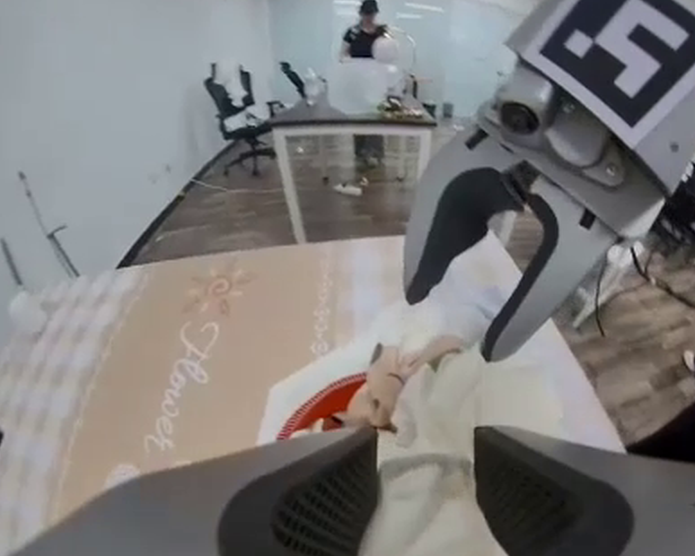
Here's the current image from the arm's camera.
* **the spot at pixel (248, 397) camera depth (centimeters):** 26.2
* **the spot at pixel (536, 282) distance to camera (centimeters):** 10.7
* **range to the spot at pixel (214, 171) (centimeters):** 278.2
